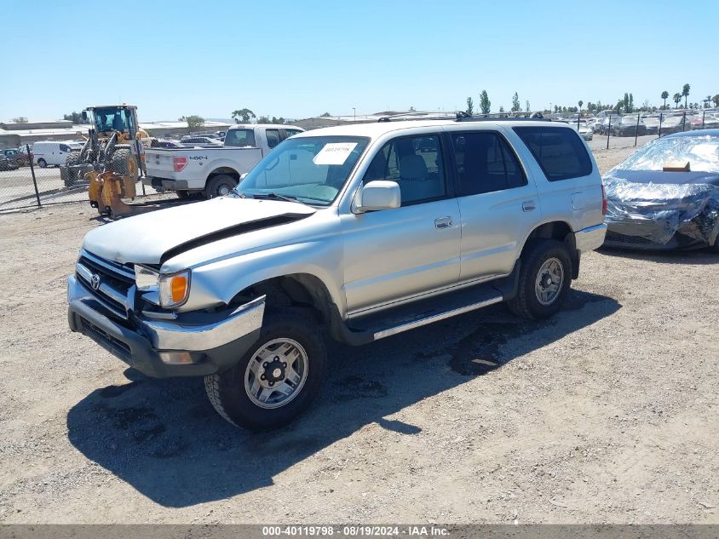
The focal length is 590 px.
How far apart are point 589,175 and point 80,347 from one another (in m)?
5.46

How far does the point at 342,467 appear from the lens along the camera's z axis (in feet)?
11.8

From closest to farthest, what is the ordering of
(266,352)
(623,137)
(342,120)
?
(266,352) → (342,120) → (623,137)

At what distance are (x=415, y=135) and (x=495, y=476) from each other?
9.15 ft

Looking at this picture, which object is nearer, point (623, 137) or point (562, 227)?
point (562, 227)

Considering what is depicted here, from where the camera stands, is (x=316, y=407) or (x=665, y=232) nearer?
(x=316, y=407)

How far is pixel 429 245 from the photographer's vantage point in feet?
15.8

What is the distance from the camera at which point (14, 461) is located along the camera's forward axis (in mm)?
3795

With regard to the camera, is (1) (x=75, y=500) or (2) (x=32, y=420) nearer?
(1) (x=75, y=500)

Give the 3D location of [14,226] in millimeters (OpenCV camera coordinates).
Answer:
(-7600, -939, 12974)

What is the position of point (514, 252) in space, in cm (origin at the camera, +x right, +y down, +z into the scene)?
(146, -16, 555)

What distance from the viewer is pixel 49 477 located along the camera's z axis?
3621 millimetres

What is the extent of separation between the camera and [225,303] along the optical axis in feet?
12.1

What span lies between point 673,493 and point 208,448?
2.83m

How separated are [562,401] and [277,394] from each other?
6.87ft

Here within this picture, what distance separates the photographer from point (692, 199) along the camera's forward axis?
8.18 meters

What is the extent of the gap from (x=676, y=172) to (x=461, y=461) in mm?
7297

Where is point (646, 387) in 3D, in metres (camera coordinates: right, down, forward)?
(2.20, 0.91, 4.51)

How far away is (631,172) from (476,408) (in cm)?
671

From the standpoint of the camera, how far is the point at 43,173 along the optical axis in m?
34.4

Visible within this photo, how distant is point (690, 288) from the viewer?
22.7 ft

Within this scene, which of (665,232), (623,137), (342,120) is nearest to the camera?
(665,232)

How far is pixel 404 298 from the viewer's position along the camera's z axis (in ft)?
15.7
